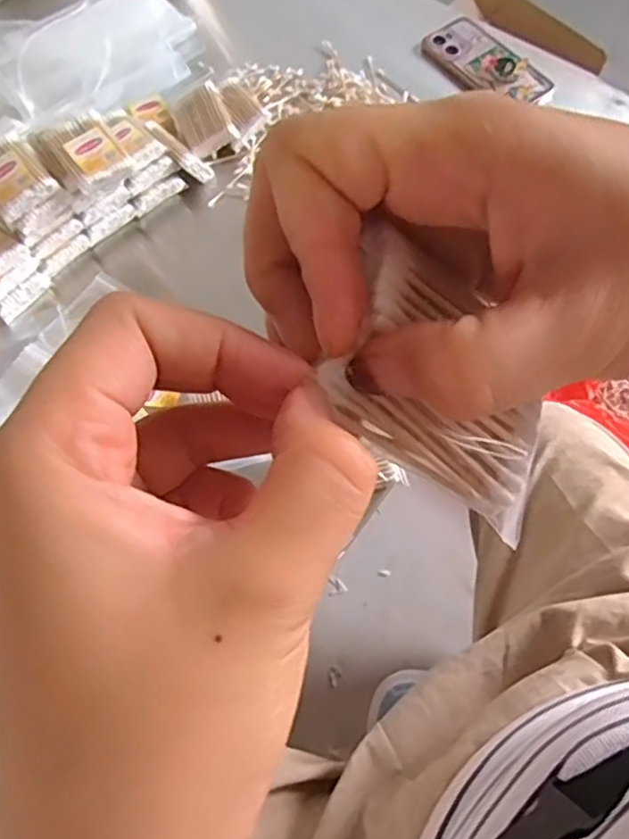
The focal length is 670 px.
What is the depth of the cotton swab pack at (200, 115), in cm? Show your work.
Opposite edges: (186, 93), (219, 151)
Actual size: about 7.6 cm
Apparent size = sqrt((219 - 186)^2 + (151 - 93)^2) = 67 px
Distance = focal length * actual size / apparent size = 670 * 7.6 / 67 = 76.0 cm
